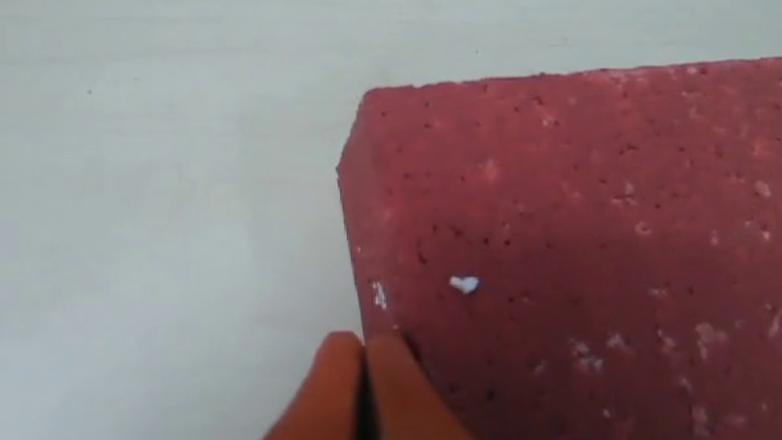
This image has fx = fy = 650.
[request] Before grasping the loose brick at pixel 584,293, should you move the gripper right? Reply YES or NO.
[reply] YES.
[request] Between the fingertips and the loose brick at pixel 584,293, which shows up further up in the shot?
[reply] The loose brick at pixel 584,293.
